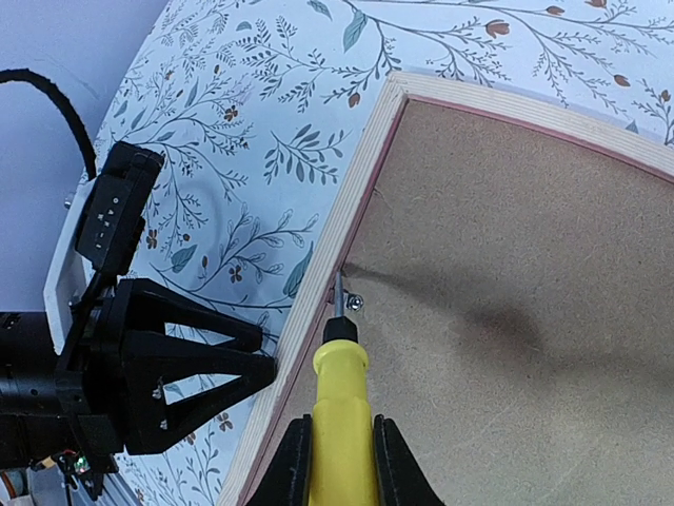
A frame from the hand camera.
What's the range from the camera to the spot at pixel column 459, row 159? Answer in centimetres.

16.2 centimetres

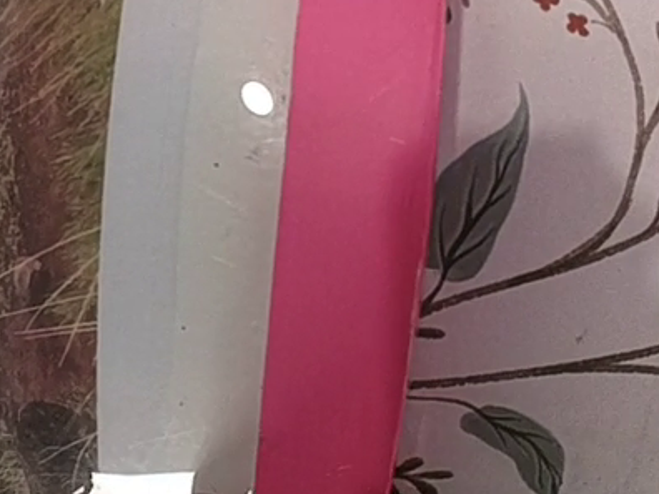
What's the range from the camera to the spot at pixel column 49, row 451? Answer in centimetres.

10.3 centimetres

